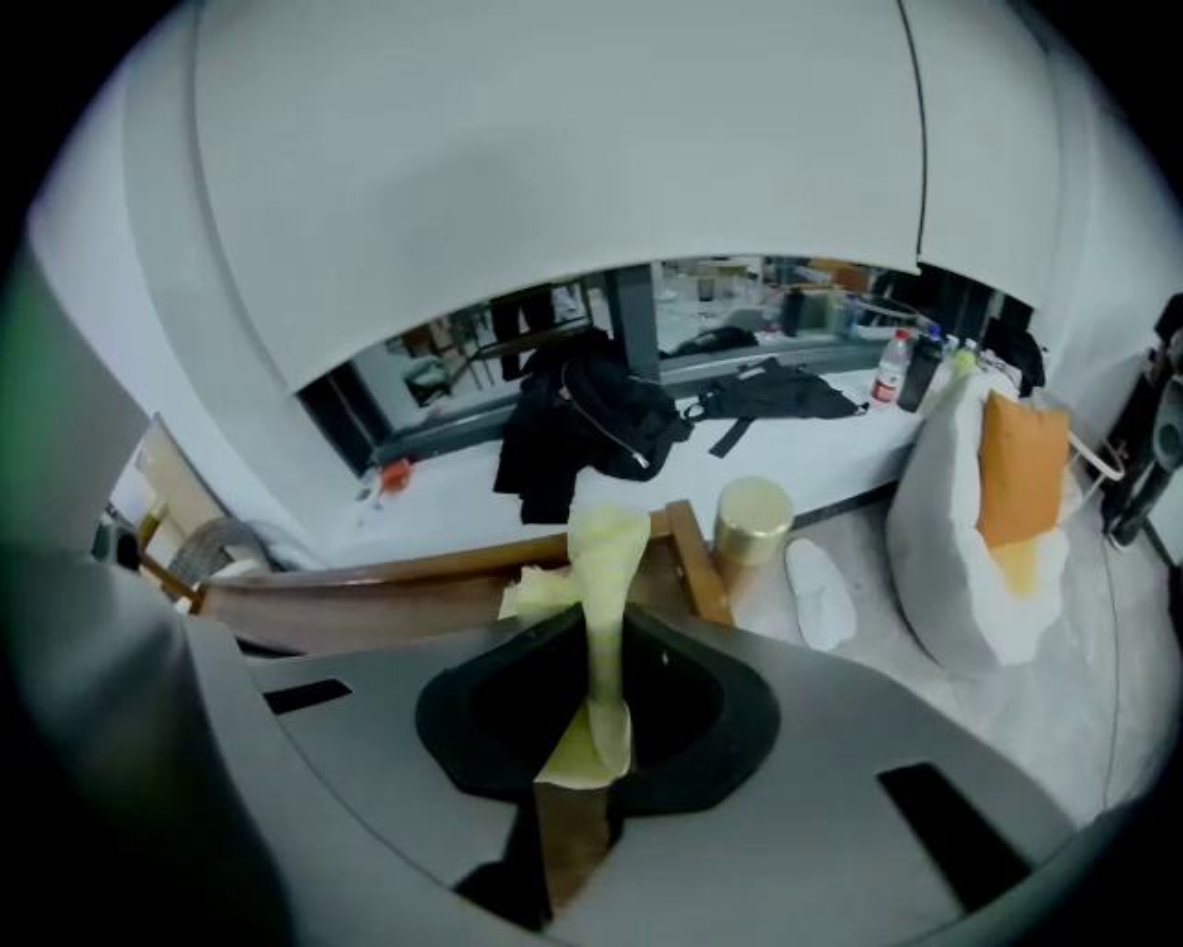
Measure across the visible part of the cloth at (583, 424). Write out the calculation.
Actual size ≈ 35.4 cm
Edges: (515, 493), (631, 376)
Size in the image = sqrt((631 - 515)^2 + (493 - 376)^2) = 165 px
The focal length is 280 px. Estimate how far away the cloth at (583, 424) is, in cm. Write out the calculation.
Depth = focal length * actual size / size in the image = 280 * 35.4 / 165 = 60.1 cm
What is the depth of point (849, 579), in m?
0.62
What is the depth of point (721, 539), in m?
0.09
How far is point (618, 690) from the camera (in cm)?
9.4
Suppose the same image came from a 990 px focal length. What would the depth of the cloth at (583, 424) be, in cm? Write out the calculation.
Depth = focal length * actual size / size in the image = 990 * 35.4 / 165 = 212.4 cm
